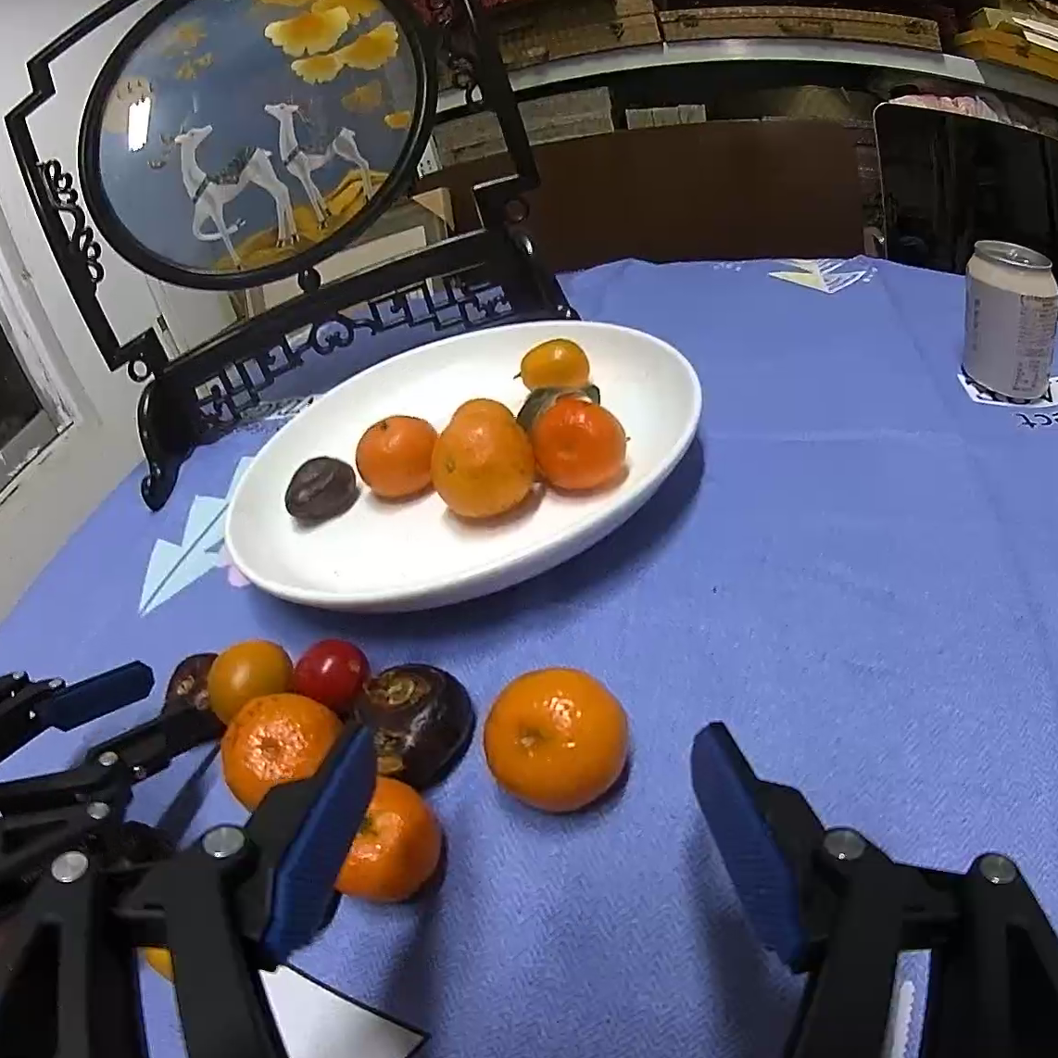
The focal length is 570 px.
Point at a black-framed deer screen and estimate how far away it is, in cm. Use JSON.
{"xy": [263, 133], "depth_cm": 30.1}
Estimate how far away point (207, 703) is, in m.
0.20
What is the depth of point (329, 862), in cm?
8.6
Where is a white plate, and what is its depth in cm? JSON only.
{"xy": [662, 382], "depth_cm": 27.8}
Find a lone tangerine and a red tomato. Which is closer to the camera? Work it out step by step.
Lone tangerine: pixel (558, 738), depth ≈ 14.3 cm
Red tomato: pixel (332, 669), depth ≈ 19.1 cm
Depths: 14.3 < 19.1
Closer: lone tangerine
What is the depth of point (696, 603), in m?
0.20
